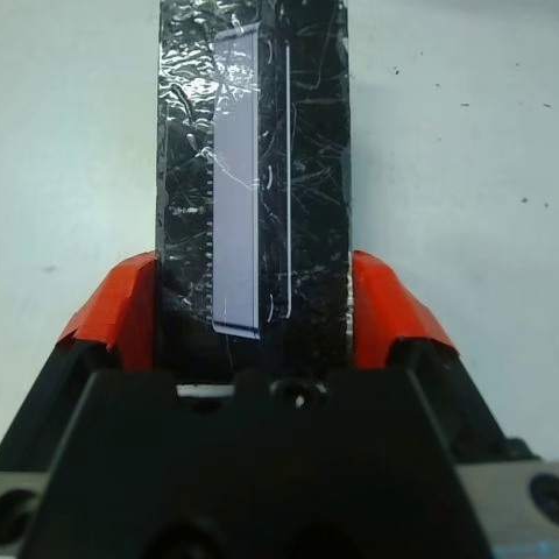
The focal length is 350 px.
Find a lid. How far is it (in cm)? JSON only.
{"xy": [249, 175], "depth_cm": 10.7}
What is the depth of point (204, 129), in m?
0.110
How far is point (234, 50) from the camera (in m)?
0.109
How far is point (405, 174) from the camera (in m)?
0.138
